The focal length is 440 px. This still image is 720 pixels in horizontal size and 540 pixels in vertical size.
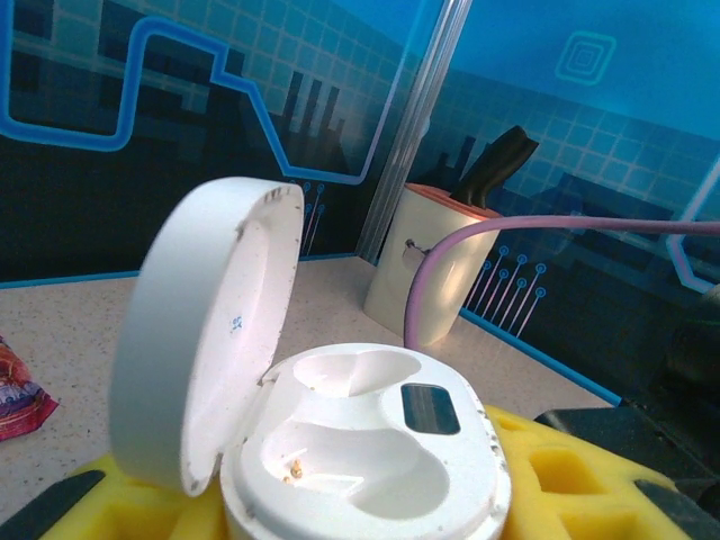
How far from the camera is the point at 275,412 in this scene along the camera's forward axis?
0.220ft

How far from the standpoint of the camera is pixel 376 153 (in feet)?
2.852

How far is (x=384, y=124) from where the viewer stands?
84.6 centimetres

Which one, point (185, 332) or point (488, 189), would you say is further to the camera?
point (488, 189)

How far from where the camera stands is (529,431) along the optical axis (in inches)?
2.87

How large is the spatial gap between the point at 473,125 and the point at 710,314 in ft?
2.343

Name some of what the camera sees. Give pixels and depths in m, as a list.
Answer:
- white charging case [366, 450]: 0.061 m

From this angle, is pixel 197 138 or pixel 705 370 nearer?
pixel 705 370

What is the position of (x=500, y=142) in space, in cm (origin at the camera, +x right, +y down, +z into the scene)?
(19.1, -17.3, 59.3)

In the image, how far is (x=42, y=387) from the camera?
338mm

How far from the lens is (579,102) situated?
722mm

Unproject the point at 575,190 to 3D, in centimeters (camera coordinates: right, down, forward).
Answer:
(36.5, -13.3, 73.8)

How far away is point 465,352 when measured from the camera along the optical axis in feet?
2.157

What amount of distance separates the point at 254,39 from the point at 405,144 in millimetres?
400

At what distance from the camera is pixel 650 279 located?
68.5 centimetres

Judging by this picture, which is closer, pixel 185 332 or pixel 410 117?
pixel 185 332

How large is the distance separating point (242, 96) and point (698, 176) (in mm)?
668

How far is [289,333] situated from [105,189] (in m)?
0.275
